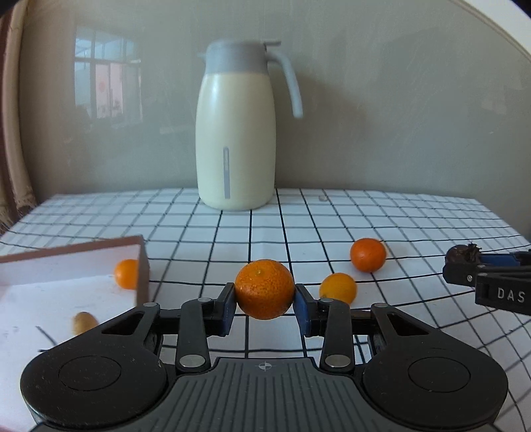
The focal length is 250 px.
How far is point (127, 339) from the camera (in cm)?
6.5
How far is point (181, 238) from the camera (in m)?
0.33
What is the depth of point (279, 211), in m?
0.41
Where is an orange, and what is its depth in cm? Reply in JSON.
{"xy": [264, 285], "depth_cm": 13.5}
